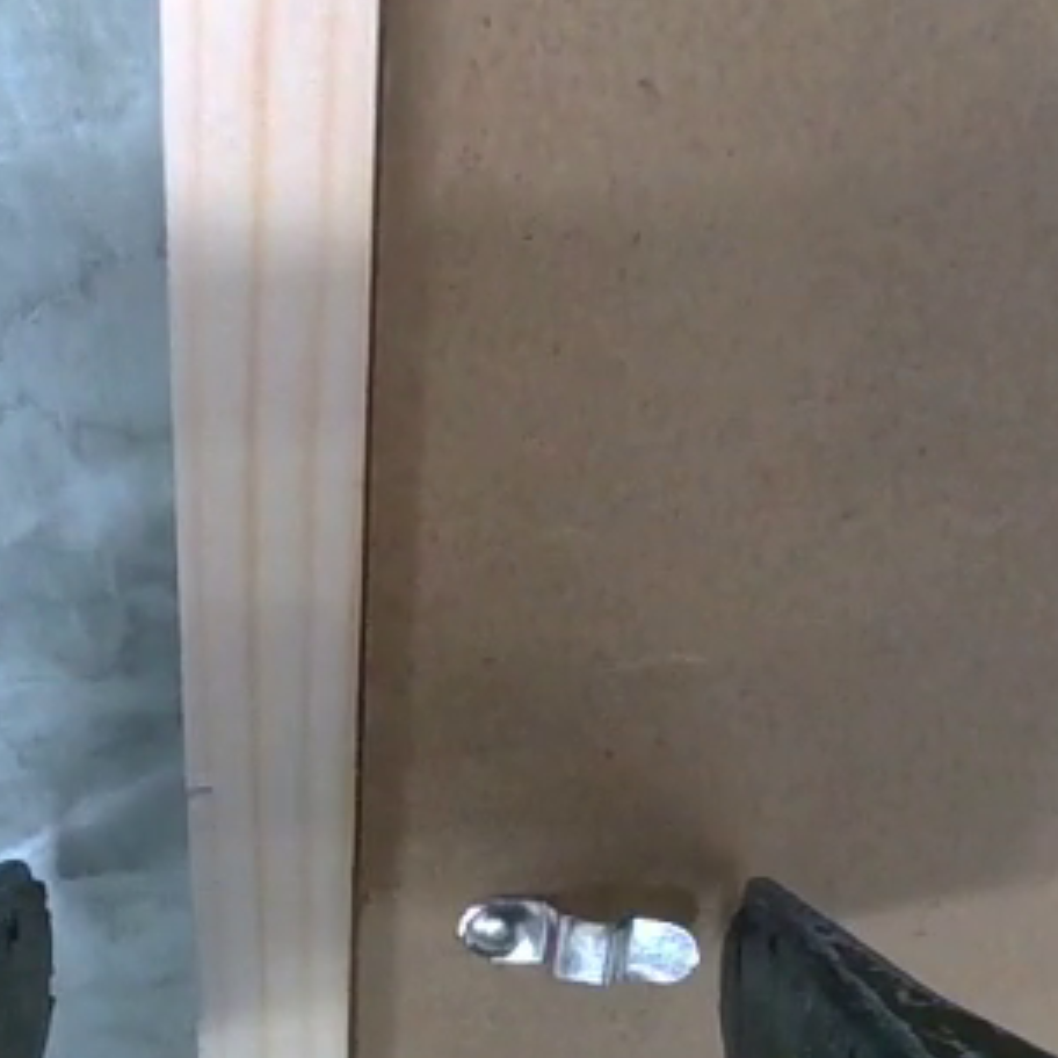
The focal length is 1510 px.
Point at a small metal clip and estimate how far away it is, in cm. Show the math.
Location: (516, 930)
Edge pixels: (459, 925), (696, 965)
Size in the image = √((696 − 459)² + (965 − 925)²) = 240 px
Real size ≈ 2.5 cm
Distance from the camera = focal length × real size ÷ size in the image = 1510 × 2.5 ÷ 240 = 15.7 cm
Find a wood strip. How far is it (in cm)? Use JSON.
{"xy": [290, 53], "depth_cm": 11.3}
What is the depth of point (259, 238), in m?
0.119
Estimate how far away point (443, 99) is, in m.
0.115
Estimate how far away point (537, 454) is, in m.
0.130
